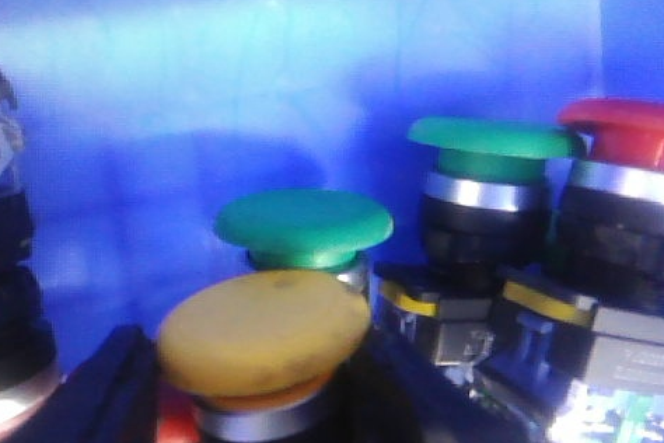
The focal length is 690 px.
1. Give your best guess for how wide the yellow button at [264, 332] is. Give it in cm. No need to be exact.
Maybe 3 cm.
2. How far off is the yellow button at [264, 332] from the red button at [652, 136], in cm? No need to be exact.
~8 cm
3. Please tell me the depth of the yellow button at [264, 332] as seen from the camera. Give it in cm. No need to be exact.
It's about 11 cm away.
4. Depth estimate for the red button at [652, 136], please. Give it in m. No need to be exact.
It's 0.13 m away.
